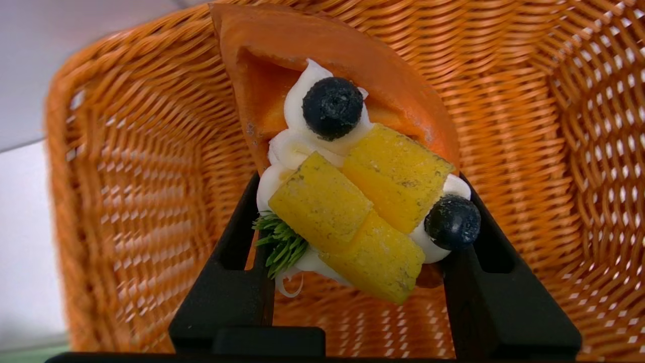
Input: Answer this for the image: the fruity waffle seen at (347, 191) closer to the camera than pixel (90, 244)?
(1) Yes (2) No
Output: 1
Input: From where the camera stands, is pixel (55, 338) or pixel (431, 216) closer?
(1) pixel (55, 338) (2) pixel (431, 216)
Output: 2
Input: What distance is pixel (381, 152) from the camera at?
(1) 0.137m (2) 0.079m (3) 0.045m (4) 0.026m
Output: 2
